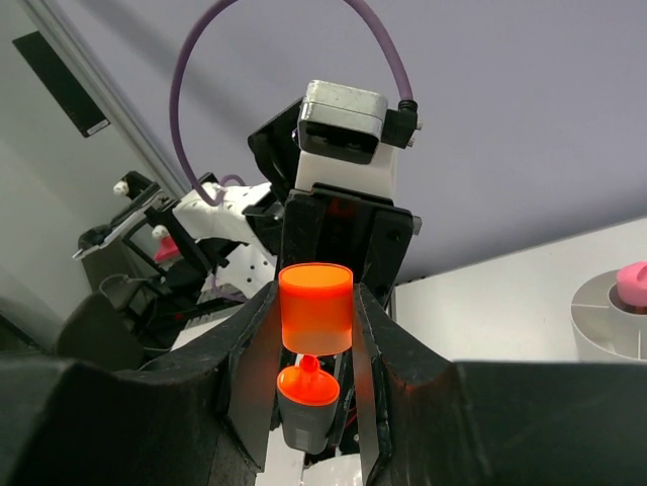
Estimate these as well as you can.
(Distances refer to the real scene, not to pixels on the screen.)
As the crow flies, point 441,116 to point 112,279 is 259.1 cm.
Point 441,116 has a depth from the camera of 67.6 cm.
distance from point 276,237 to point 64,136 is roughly 257.2 cm
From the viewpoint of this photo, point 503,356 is 61.0 cm away.
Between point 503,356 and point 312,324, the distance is 56.7 cm.
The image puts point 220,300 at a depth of 112.2 cm.
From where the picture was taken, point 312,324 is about 13.5 cm away.
